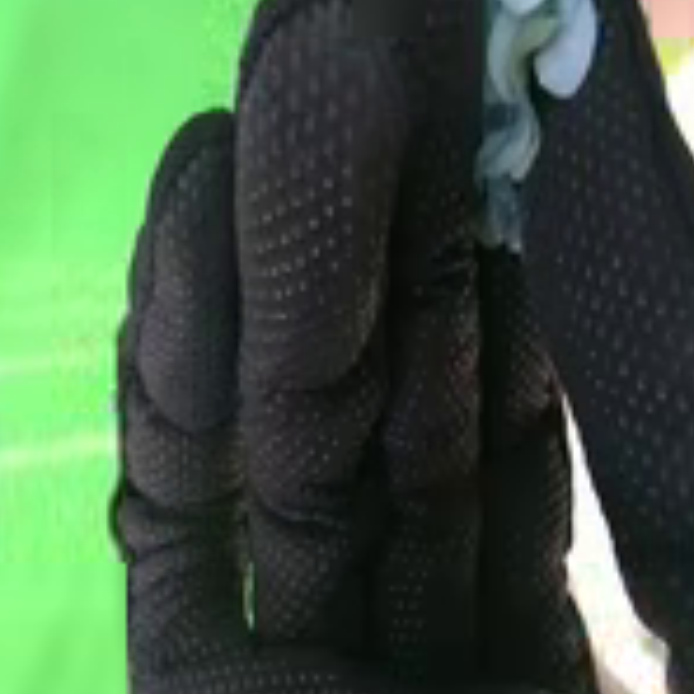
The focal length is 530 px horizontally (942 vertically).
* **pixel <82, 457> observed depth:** 1.121 m.
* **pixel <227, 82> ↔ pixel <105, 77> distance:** 0.246 m.
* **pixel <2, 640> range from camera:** 1.102 m.
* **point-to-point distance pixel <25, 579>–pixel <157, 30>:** 0.695 m.
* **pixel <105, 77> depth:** 1.061 m.
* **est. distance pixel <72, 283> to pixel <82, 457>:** 0.208 m.
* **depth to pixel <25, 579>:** 1.105 m.
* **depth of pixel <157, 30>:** 1.092 m.
